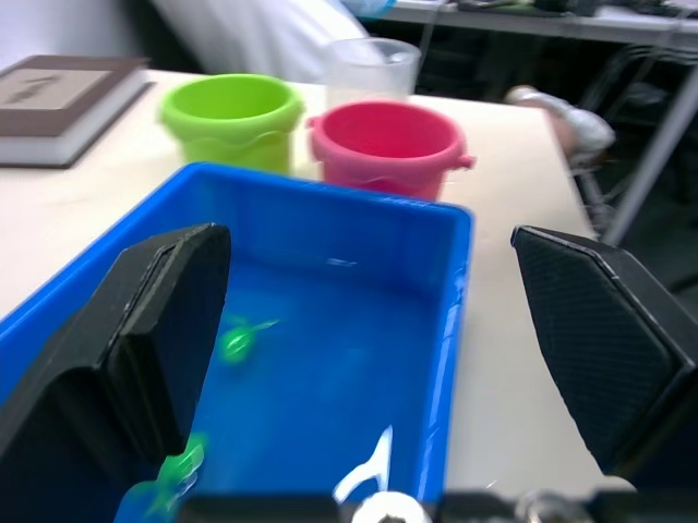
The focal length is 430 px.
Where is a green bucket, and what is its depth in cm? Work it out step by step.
Pixel: (257, 119)
Opposite edges: (161, 109), (295, 128)
Span in pixels = √((295 - 161)² + (128 - 109)²) = 135 px
Actual span ≈ 10.2 cm
Depth = focal length · actual span / span in pixels = 430 · 10.2 / 135 = 32.5 cm
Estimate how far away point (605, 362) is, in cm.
6.7
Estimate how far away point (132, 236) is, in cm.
23.6
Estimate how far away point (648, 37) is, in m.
1.004
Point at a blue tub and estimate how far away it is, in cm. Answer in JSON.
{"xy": [396, 296], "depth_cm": 28.5}
